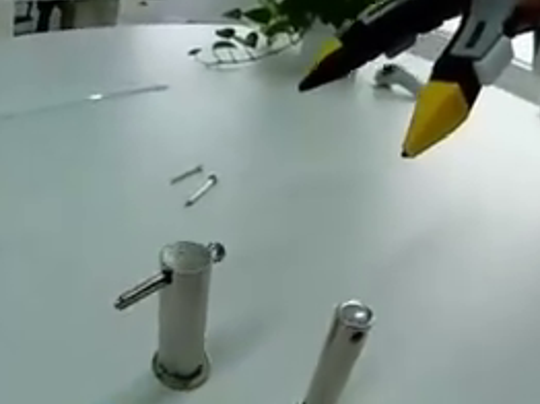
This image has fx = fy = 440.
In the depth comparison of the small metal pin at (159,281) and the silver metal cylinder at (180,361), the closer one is the small metal pin.
